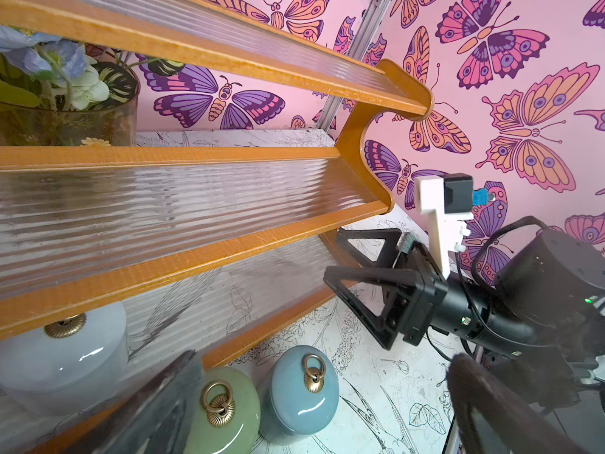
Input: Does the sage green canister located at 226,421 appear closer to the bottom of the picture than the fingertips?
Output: Yes.
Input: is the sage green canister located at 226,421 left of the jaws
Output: Yes
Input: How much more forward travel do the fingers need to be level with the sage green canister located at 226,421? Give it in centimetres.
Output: 5cm along the approach axis.
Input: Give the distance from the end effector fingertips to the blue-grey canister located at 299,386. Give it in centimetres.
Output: The blue-grey canister located at 299,386 is 18cm away.
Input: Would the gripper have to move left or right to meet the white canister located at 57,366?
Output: Left, that's it.
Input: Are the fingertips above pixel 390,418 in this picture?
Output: Yes.
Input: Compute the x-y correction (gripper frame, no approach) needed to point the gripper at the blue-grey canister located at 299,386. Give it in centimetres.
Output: Move the gripper 3cm left and 16cm down.
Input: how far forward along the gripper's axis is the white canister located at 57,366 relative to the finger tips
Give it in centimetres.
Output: Estimated 5cm.
